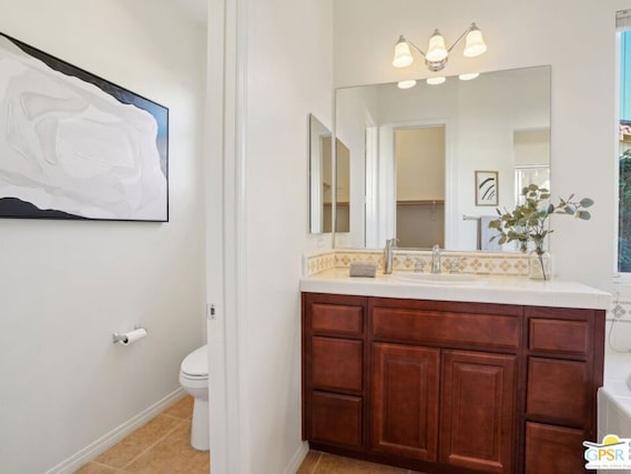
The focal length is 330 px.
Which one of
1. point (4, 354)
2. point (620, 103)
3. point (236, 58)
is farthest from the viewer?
point (620, 103)

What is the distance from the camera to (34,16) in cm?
157

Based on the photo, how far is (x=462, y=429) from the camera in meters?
1.51

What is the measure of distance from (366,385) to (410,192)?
120 cm

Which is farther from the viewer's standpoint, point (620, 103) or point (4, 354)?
point (620, 103)

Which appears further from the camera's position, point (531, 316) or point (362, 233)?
point (362, 233)

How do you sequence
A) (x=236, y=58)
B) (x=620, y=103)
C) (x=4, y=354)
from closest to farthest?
(x=236, y=58) → (x=4, y=354) → (x=620, y=103)

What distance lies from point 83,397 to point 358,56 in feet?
8.48

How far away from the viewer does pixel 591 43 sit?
1.79 metres

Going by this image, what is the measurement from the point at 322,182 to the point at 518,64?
135 centimetres

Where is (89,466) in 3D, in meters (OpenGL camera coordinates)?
(-1.15, -1.17, -1.75)

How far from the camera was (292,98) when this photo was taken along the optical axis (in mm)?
1678

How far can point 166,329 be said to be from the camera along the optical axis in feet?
7.74

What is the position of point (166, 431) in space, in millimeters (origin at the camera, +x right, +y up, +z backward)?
(-894, -1173, -2059)

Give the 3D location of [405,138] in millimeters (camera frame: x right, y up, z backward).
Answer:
(589, 644, -2151)

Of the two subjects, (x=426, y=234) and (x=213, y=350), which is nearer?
(x=213, y=350)

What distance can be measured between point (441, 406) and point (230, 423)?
0.96 m

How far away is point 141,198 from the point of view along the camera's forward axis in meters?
2.11

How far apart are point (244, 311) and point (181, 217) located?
1.48m

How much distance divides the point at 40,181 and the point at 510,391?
7.62 ft

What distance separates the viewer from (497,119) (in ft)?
6.46

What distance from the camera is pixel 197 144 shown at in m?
2.67

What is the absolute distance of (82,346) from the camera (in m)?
1.79
